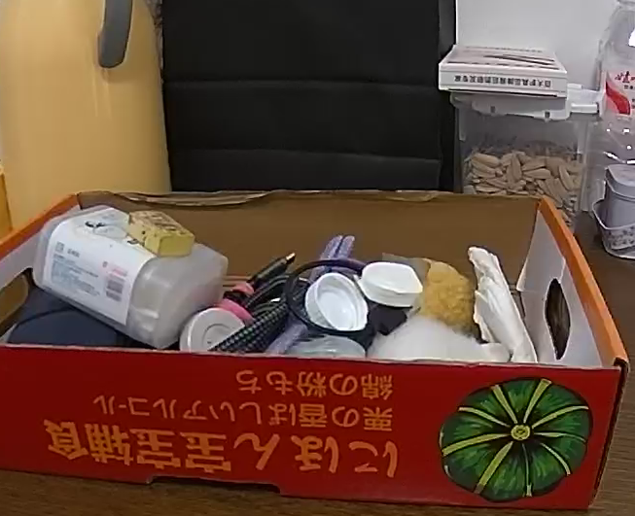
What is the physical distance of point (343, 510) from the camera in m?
0.285

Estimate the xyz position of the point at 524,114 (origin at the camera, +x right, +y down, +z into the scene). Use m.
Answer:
(0.157, -0.114, 0.535)

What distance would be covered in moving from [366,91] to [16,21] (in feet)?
0.951

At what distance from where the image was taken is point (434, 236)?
47.6cm

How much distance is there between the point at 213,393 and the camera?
274mm

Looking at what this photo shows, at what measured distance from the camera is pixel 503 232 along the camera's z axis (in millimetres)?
468

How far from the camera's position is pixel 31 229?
44.1 cm

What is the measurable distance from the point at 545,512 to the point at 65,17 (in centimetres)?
46.3

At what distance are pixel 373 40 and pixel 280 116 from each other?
10.7cm

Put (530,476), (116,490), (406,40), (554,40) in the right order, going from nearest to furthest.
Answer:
(530,476) < (116,490) < (406,40) < (554,40)

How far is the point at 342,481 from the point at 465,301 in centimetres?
13.2

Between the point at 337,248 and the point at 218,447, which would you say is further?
the point at 337,248

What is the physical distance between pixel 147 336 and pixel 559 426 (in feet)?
0.643

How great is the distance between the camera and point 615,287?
499mm

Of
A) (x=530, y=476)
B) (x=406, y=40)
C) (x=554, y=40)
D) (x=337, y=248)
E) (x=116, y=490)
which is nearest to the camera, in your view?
(x=530, y=476)

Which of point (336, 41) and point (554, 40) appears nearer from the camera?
point (336, 41)

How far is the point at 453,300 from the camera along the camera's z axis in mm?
370

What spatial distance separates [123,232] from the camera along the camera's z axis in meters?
0.365

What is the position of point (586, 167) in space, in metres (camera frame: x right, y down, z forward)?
(0.222, -0.080, 0.571)

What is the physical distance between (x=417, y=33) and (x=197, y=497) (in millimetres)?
413

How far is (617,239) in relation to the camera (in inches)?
21.72

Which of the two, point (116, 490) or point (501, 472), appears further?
point (116, 490)

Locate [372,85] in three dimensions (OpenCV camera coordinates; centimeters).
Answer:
(4.5, -14.5, 59.3)
